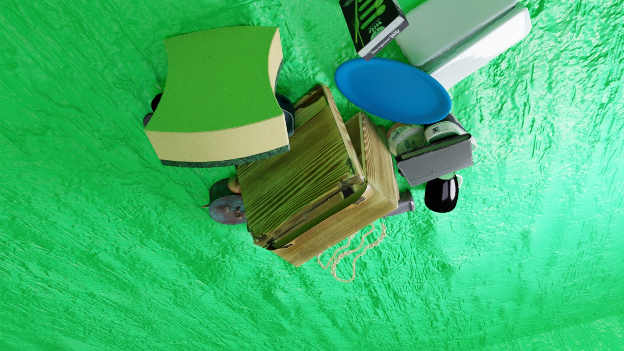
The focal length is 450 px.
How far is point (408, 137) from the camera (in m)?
0.976
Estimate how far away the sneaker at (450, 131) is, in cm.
100.5
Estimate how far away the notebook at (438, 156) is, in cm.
101.4
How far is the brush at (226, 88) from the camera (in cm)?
71.0
